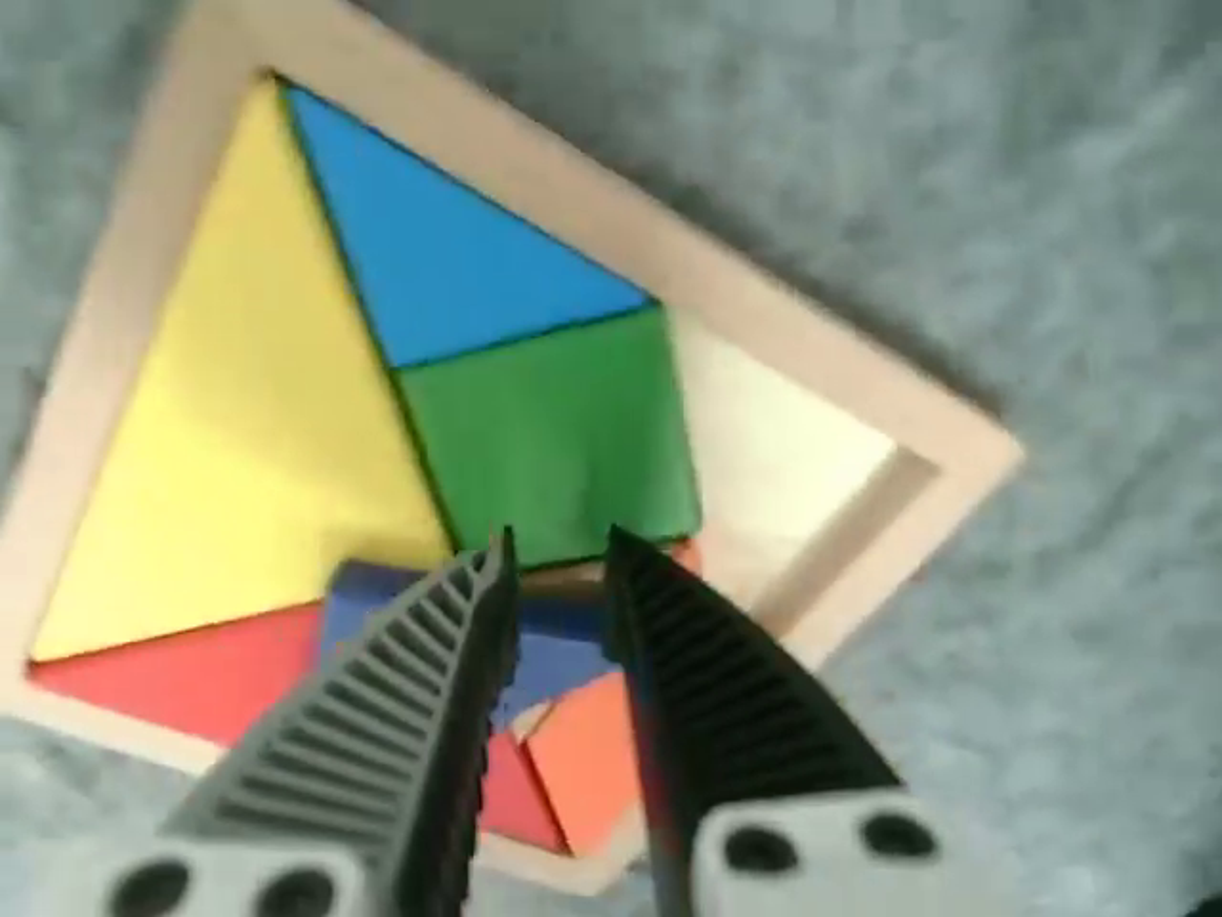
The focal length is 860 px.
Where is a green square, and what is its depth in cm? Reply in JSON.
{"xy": [554, 434], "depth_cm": 12.6}
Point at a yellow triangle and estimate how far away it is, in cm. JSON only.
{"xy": [260, 467], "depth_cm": 12.8}
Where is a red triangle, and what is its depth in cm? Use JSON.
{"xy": [201, 682], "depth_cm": 14.9}
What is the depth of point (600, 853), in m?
0.18
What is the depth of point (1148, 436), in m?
0.13
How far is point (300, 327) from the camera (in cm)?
11.6
